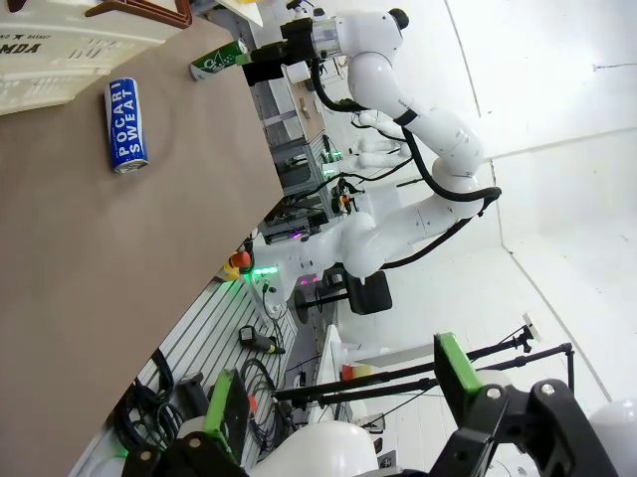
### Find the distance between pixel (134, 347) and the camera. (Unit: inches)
Pixel (134, 347) sits about 16.1 in away.

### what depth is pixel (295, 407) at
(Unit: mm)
Roughly 984 mm.

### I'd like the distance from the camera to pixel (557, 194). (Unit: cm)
The depth is 391.0 cm.

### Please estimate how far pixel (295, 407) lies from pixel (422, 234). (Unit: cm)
Around 61.6 cm, point to point.

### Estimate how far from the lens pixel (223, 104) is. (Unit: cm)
Looks like 84.9 cm.

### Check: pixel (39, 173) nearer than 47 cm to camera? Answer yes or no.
yes

